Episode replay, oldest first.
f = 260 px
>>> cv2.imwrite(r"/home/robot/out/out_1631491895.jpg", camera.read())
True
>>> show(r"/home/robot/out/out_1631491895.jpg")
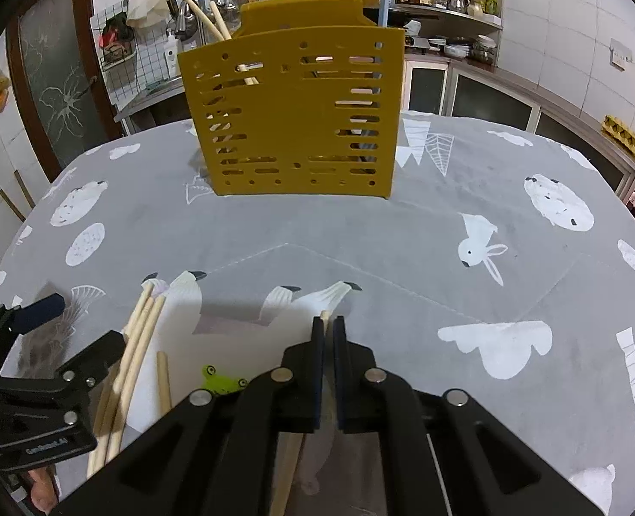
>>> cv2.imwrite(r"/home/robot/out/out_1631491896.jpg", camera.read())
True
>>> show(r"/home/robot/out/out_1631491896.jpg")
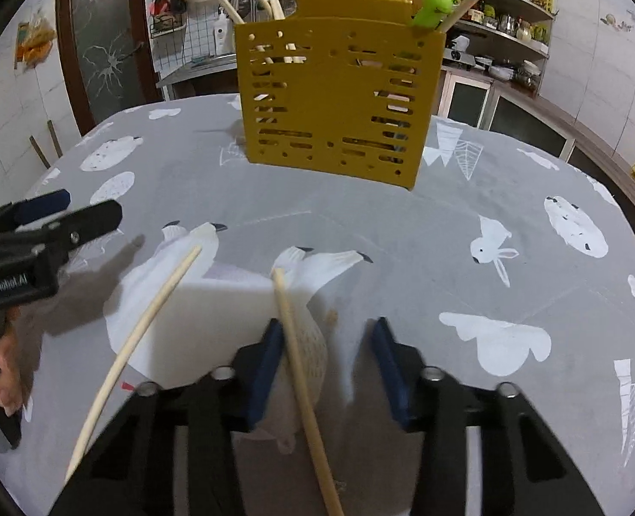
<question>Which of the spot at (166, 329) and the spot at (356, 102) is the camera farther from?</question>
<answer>the spot at (356, 102)</answer>
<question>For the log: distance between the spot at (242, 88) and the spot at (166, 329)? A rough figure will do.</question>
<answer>~19 centimetres</answer>
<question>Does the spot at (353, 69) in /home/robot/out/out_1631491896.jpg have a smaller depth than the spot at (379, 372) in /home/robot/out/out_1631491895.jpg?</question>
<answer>no</answer>
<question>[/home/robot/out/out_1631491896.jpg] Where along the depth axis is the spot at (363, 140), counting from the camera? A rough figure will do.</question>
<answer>~19 centimetres</answer>
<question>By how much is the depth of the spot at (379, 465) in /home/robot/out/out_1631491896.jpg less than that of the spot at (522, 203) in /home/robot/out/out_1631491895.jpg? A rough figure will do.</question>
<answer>10 centimetres</answer>
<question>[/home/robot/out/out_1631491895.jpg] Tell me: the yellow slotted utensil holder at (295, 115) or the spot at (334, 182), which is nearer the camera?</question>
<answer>the yellow slotted utensil holder at (295, 115)</answer>
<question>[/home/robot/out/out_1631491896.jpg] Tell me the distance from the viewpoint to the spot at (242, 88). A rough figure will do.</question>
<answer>~18 centimetres</answer>
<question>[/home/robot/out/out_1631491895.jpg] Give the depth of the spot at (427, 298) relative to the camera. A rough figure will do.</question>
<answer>~14 centimetres</answer>
